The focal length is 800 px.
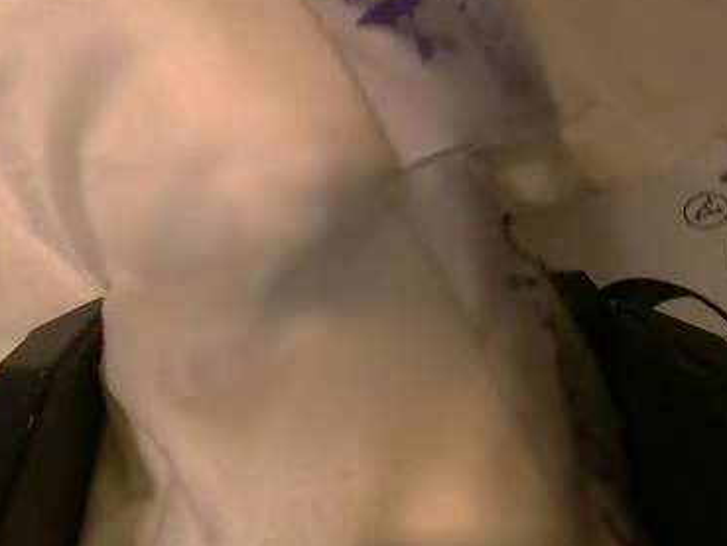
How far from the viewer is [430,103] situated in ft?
0.351

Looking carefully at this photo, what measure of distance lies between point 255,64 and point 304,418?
0.043 meters

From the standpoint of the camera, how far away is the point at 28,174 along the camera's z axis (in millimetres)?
104

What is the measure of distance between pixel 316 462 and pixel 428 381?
0.014 m

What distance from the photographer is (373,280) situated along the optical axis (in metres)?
0.090

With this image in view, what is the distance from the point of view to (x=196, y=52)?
9.8 centimetres

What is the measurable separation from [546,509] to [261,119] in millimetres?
53

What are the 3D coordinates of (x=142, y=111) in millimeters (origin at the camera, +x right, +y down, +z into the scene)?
(-28, -20, 98)

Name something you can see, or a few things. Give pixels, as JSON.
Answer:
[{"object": "sewn-in label", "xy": [426, 24]}]

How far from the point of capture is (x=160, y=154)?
0.096 m

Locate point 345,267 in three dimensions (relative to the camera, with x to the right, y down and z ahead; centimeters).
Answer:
(-0.2, -0.1, 9.0)

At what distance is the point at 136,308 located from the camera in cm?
9.4

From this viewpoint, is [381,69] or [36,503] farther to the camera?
[381,69]

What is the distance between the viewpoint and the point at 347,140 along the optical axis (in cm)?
9.4

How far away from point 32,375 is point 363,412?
3.5 centimetres

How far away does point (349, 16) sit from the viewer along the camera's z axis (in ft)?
0.349
